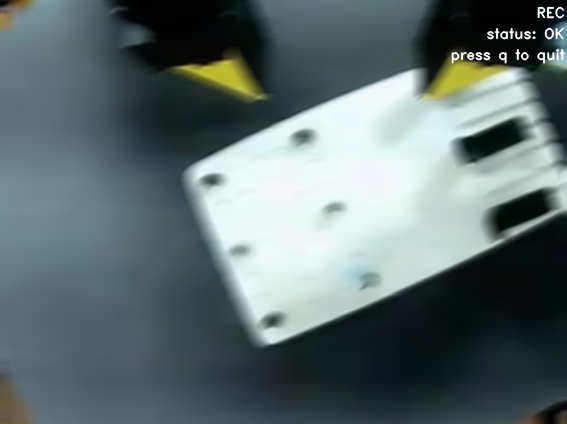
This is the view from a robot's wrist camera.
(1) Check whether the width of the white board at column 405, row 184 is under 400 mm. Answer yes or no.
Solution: Yes.
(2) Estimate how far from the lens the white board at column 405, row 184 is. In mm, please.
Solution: 282
